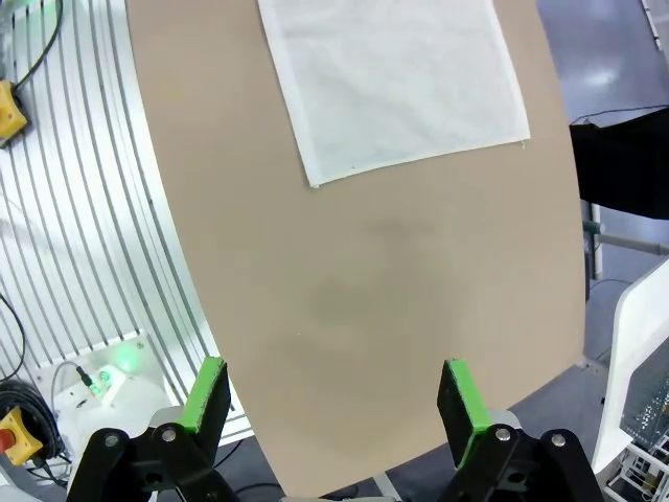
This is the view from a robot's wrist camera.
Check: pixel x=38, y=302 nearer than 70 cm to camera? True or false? true
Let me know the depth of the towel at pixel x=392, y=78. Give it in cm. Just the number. 41.6
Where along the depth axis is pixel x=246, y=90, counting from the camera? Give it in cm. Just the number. 37.6
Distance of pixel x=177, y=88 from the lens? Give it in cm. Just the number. 35.3
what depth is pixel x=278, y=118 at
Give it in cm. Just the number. 39.1
